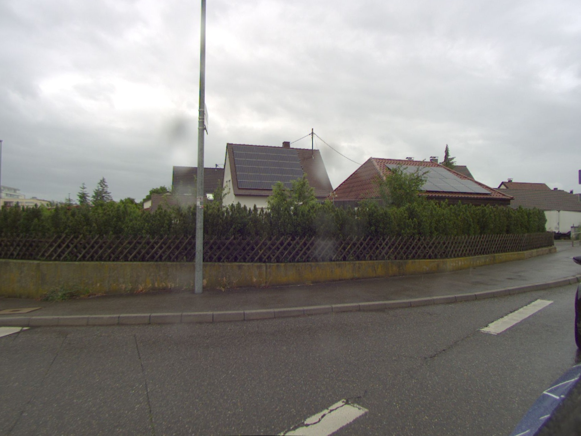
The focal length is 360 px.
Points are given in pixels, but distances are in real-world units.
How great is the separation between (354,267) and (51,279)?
6.84 m

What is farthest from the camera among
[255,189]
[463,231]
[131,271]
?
[255,189]

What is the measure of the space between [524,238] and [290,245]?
9.11 meters

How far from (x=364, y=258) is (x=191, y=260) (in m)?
4.29

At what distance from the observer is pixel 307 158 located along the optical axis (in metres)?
35.0

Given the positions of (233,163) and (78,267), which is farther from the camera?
(233,163)

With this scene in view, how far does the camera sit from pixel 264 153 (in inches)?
1323

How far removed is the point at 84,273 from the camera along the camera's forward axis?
7.58 m

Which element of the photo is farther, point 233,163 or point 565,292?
point 233,163

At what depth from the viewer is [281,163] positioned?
110 ft

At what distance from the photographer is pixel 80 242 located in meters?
7.75

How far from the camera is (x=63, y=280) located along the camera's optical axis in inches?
297

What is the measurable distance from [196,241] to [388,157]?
18055 millimetres

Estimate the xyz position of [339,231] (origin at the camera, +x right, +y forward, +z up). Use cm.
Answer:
(119, 895, -31)

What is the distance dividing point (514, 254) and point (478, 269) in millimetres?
3189

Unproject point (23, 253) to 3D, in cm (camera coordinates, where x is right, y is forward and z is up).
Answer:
(-605, 776, -78)

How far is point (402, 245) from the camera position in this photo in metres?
9.54

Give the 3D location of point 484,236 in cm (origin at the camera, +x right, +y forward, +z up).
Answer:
(608, 1182, -56)

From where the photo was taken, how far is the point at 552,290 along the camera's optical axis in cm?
783

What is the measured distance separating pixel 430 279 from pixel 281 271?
11.6ft

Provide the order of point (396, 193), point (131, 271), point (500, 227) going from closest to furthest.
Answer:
point (131, 271)
point (500, 227)
point (396, 193)

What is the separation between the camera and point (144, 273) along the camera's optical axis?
25.1 feet

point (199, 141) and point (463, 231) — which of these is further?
point (463, 231)
